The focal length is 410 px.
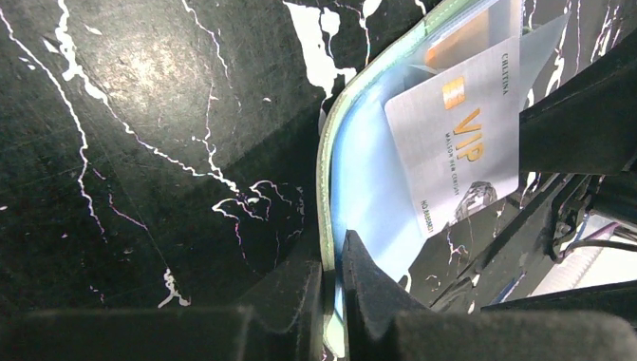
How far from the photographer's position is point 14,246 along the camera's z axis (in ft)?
0.295

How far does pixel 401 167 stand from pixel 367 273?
73mm

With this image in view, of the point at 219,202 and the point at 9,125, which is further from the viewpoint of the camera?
the point at 219,202

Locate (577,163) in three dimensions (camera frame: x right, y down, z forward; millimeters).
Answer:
(120, -8, 183)

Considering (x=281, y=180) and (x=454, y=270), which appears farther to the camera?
(x=454, y=270)

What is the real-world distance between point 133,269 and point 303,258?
45mm

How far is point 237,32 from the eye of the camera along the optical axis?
10.7 centimetres

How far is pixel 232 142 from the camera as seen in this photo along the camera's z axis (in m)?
0.117

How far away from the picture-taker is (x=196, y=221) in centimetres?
11.8

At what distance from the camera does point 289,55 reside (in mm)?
119

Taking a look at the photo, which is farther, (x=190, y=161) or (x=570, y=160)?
(x=570, y=160)

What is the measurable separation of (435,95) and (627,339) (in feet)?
0.409

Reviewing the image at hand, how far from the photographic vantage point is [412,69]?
0.148 metres

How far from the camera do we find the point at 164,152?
10.5 cm

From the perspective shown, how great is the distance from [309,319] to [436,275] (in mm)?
188

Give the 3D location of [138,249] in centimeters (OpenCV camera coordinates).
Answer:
(-4.7, 1.8, 10.9)

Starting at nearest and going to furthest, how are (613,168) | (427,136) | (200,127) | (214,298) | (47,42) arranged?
(47,42), (200,127), (214,298), (427,136), (613,168)

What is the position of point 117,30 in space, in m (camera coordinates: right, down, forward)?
(-0.042, -0.032, 0.089)

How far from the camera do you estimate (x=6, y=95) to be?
0.080 m

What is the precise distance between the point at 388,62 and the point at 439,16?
3.0 cm

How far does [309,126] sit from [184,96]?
4.3 cm

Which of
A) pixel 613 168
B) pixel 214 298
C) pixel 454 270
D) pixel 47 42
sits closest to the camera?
pixel 47 42

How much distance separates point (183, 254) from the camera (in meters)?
0.119
